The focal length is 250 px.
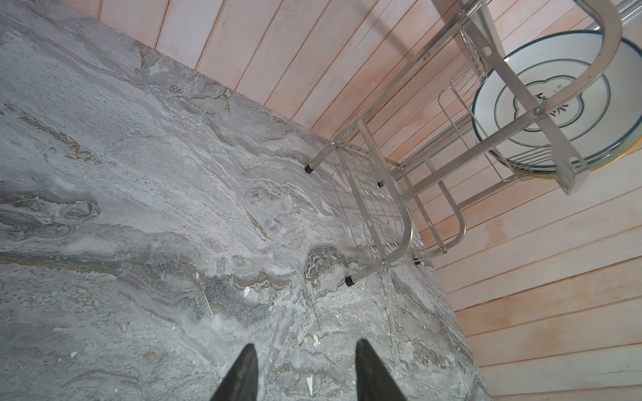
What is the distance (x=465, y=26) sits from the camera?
13.83 inches

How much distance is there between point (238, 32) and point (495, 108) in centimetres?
44.4

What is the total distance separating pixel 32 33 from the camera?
0.278 metres

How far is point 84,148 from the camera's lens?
0.255m

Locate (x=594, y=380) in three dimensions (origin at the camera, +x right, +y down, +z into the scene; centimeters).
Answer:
(58.7, 36.1, 56.0)

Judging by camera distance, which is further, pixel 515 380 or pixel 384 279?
pixel 515 380

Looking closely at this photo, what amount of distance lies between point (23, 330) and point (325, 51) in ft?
1.781

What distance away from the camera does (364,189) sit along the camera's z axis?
0.681 m

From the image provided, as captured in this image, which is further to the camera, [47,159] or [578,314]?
[578,314]

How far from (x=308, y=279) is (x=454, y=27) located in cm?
38.5

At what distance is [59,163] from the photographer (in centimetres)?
23.3

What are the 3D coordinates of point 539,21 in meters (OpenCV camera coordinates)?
(0.481, -0.369, 0.606)

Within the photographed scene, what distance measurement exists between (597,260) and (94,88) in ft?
3.187

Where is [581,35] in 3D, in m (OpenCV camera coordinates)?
(0.366, -0.217, 0.388)

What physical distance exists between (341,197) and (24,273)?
48.5cm

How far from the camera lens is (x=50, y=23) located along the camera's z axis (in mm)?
298

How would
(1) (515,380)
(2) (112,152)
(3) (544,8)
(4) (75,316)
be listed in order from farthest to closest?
(1) (515,380) → (3) (544,8) → (2) (112,152) → (4) (75,316)

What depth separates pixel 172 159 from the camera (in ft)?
1.056

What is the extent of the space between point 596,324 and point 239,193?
2.611 ft

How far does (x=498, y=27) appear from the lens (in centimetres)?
59.0

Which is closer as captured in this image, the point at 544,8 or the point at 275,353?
the point at 275,353

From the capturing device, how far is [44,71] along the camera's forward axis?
26.5 centimetres

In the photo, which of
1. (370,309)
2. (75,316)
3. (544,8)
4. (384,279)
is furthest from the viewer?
(544,8)
